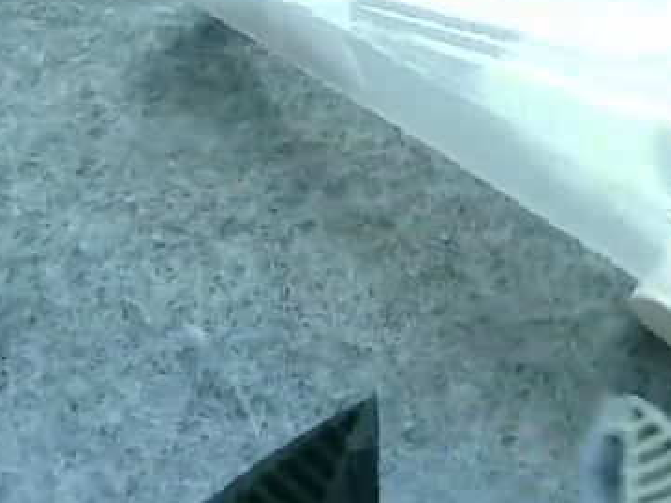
lens-to-point x=507, y=28 distance - 191 mm
distance from camera to point x=174, y=232 - 190 mm
camera depth of point x=163, y=476 - 172 mm
